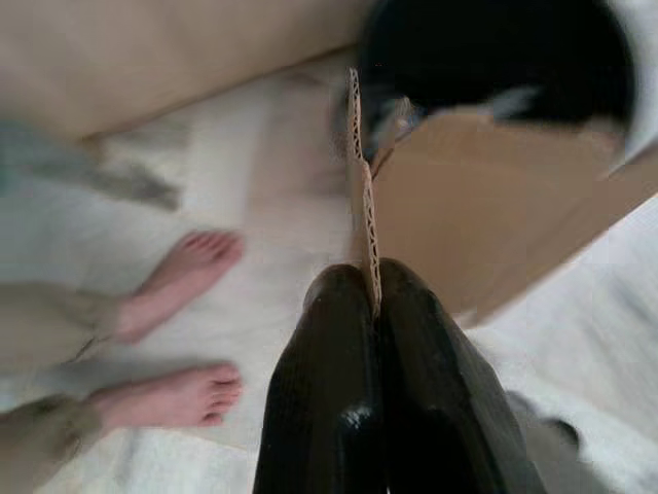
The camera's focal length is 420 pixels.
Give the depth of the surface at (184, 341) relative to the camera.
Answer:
66.3 centimeters
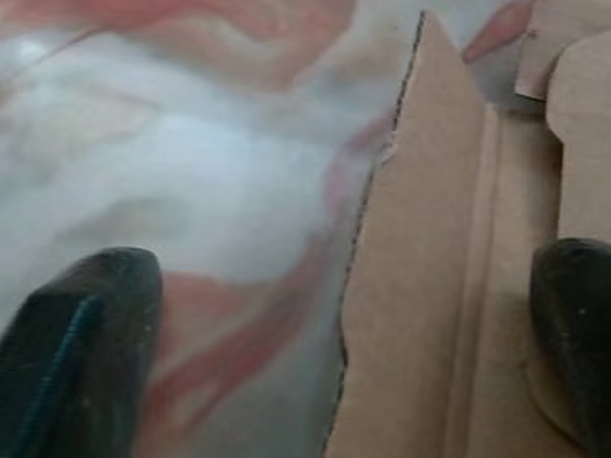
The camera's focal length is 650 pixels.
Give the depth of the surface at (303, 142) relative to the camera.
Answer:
13.9 centimeters
